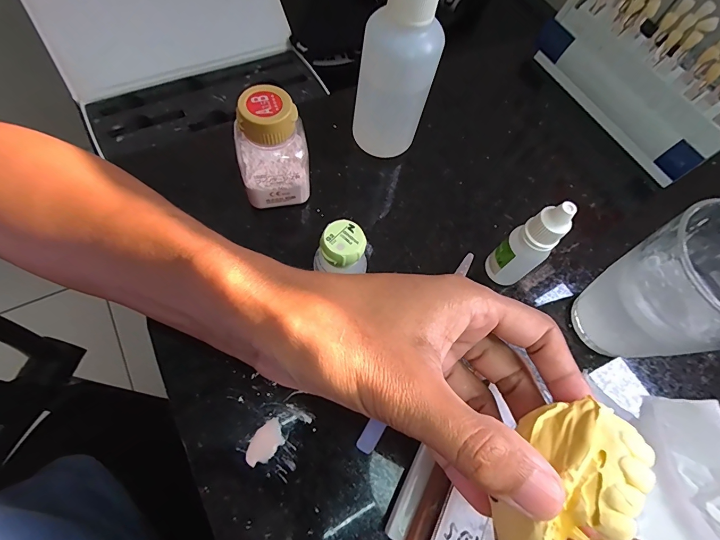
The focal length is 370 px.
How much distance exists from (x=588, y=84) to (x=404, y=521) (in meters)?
0.362

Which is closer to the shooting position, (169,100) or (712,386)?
(712,386)

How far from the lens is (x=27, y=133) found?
20.5 centimetres

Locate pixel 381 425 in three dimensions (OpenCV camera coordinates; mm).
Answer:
(12, 86, 203)

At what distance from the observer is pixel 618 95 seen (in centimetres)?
30.5

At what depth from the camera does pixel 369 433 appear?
0.201 metres

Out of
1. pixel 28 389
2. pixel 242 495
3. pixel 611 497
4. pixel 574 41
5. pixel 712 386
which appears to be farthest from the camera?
pixel 28 389

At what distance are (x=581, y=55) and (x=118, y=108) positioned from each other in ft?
1.367

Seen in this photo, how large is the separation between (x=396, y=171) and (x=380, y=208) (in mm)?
38

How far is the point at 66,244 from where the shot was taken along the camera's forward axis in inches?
7.08

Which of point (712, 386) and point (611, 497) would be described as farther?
point (712, 386)

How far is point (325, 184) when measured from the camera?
26.6 cm

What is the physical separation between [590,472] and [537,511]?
0.021 metres

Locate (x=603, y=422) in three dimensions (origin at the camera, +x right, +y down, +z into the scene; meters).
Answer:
(0.082, 0.051, 0.124)

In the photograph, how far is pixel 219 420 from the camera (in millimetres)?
199

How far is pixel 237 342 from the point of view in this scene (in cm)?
14.9

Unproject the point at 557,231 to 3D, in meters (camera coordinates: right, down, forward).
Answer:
(0.104, -0.020, 0.194)

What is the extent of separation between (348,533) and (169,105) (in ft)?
1.203

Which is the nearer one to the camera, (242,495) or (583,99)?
(242,495)

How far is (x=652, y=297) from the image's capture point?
17.7 cm

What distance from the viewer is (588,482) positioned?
0.372ft

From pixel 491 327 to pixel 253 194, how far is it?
0.166 m

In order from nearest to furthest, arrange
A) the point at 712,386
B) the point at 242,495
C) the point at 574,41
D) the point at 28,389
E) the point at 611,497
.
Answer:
the point at 611,497, the point at 242,495, the point at 712,386, the point at 574,41, the point at 28,389
